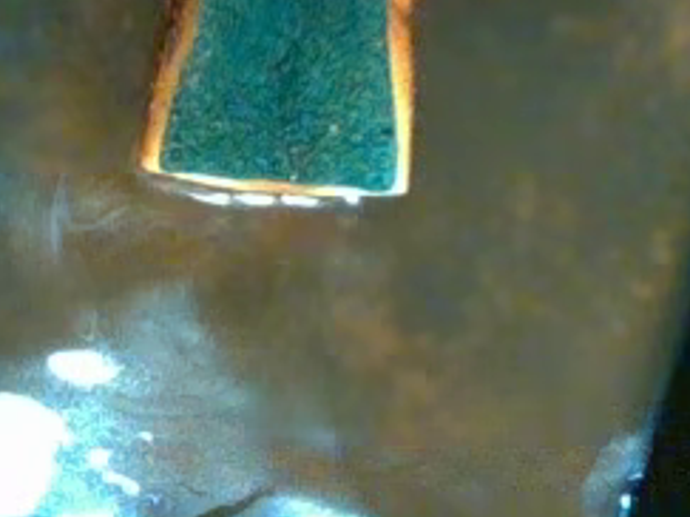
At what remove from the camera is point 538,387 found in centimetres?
22.7

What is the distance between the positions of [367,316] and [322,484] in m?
0.043

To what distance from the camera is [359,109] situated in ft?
0.587

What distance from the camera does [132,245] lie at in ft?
0.679

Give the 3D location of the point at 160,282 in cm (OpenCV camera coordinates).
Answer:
(-4.3, 0.6, 20.9)

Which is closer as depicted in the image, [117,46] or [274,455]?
[117,46]

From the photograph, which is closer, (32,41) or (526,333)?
(32,41)

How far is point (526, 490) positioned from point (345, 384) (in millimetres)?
54

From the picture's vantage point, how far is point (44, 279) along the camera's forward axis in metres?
0.205

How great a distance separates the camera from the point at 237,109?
178 mm

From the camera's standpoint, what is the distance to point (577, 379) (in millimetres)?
228

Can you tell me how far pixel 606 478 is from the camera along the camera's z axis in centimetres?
23.3

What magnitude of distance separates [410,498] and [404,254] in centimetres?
6.1

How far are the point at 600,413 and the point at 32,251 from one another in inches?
5.55

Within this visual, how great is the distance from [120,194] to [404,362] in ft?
0.253

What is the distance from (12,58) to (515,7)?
0.110 metres

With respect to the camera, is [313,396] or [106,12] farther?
[313,396]

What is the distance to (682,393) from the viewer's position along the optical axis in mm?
224

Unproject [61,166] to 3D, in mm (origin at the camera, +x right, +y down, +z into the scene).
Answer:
(-63, -20, 201)

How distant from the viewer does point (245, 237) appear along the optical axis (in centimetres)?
21.0

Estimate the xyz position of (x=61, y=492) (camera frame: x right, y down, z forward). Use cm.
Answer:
(-6.9, 5.7, 21.5)
